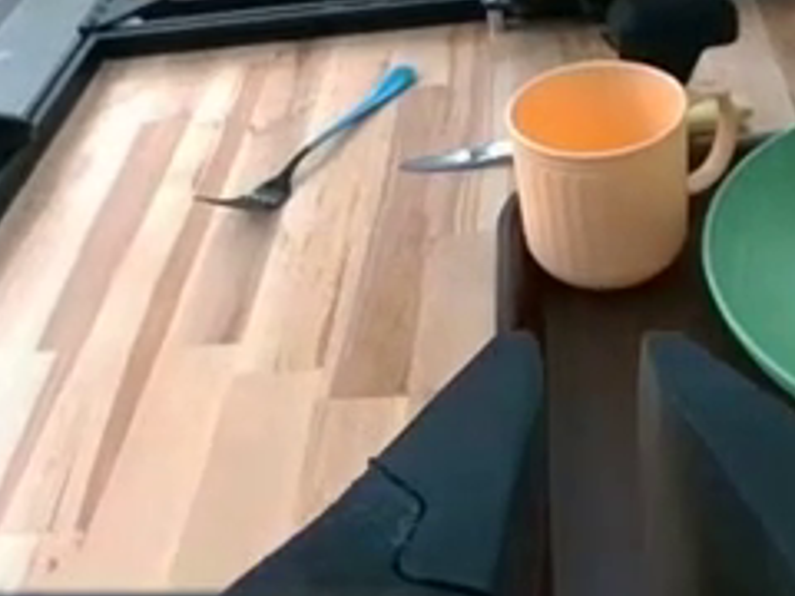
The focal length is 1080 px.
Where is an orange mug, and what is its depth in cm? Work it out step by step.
Position in the image: (597, 117)
Edge pixels: (622, 64), (622, 286)
Span in pixels = 286 − 64 = 222 px
Physical span ≈ 11.2 cm
Depth = focal length × physical span ÷ span in pixels = 1080 × 11.2 ÷ 222 = 54.5 cm
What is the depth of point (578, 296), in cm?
54.7
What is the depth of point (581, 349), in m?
0.517
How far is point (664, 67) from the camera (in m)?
0.567
